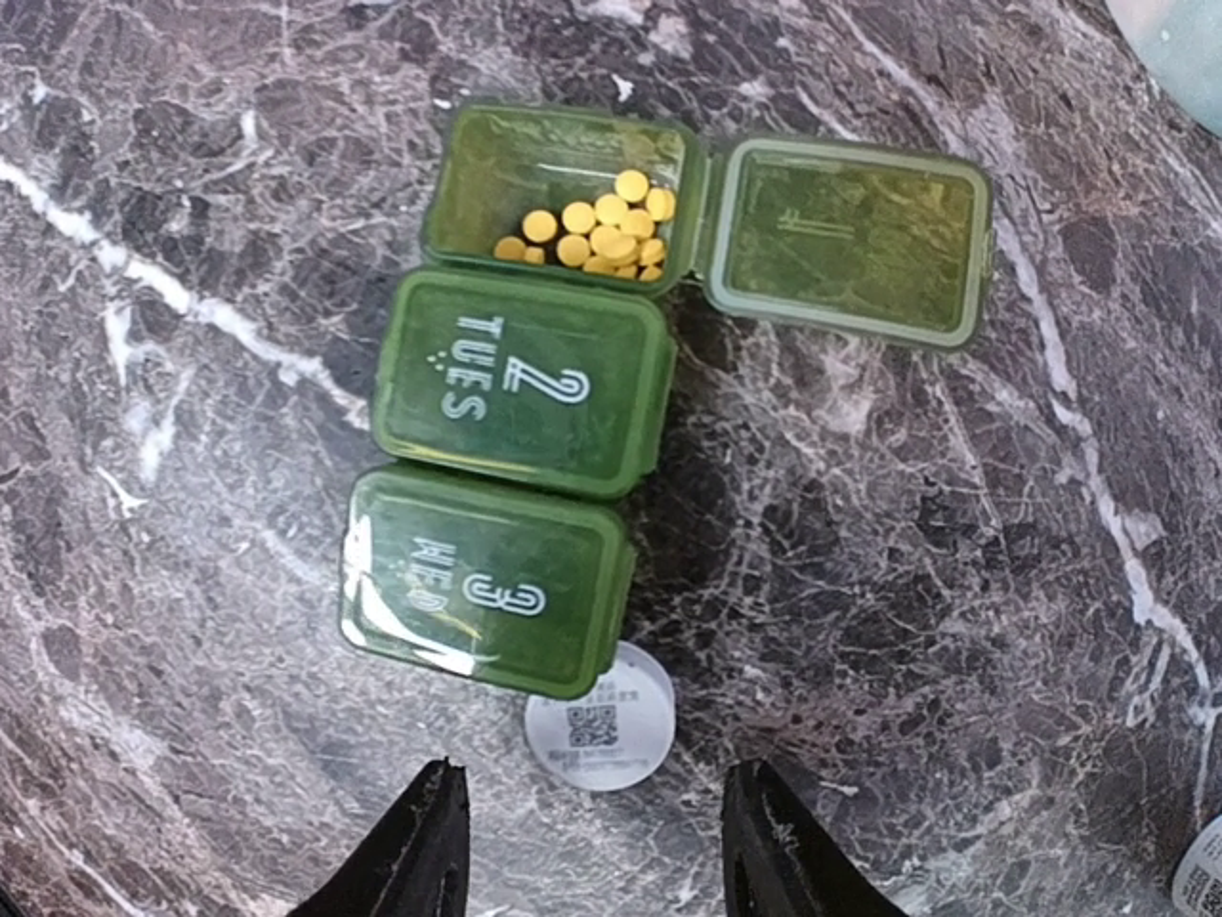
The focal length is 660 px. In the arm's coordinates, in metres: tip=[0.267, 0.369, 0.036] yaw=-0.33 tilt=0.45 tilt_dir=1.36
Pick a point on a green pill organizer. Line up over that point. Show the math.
Green pill organizer: pixel (842, 237)
Where the gripper would land: (599, 765)
Offset right in the picture ≈ 0.035 m
Offset up in the picture ≈ 0.083 m
Picture right, in the arm's axes = (cos(yaw), sin(yaw)) = (cos(-0.33), sin(-0.33)) = (0.946, -0.324)
Picture up, in the arm's axes = (-sin(yaw), cos(yaw)) = (0.324, 0.946)
Move = offset right × picture right + offset up × picture up = 0.035 × (0.946, -0.324) + 0.083 × (0.324, 0.946) = (0.060, 0.067) m
New position = tip + move = (0.267, 0.369) + (0.060, 0.067) = (0.327, 0.436) m
Distance to move = √(0.060² + 0.067²) = 0.090 m
Lined up already (within 0.02 m)? 0.090 ≥ 0.02, so no
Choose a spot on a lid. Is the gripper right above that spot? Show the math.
Lid: pixel (493, 583)
Where the gripper would land: (599, 765)
Offset right in the picture ≈ -0.014 m
Offset up in the picture ≈ 0.034 m
Picture right, in the arm's axes = (cos(yaw), sin(yaw)) = (cos(-0.33), sin(-0.33)) = (0.946, -0.324)
Picture up, in the arm's axes = (-sin(yaw), cos(yaw)) = (0.324, 0.946)
Move = offset right × picture right + offset up × picture up = -0.014 × (0.946, -0.324) + 0.034 × (0.324, 0.946) = (-0.002, 0.037) m
New position = tip + move = (0.267, 0.369) + (-0.002, 0.037) = (0.265, 0.406) m
Distance to move = √((-0.002)² + 0.037²) = 0.037 m
Lined up (within 0.02 m)? 0.037 ≥ 0.02, so no
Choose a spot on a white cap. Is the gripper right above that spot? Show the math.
White cap: pixel (604, 740)
Where the gripper would land: (599, 765)
Offset right in the picture ≈ 0.001 m
Offset up in the picture ≈ 0.004 m
Picture right, in the arm's axes = (cos(yaw), sin(yaw)) = (cos(-0.33), sin(-0.33)) = (0.946, -0.324)
Picture up, in the arm's axes = (-sin(yaw), cos(yaw)) = (0.324, 0.946)
Move = offset right × picture right + offset up × picture up = 0.001 × (0.946, -0.324) + 0.004 × (0.324, 0.946) = (0.002, 0.003) m
New position = tip + move = (0.267, 0.369) + (0.002, 0.003) = (0.269, 0.372) m
Distance to move = √(0.002² + 0.003²) = 0.004 m
Lined up (within 0.02 m)? 0.004 < 0.02, so yes
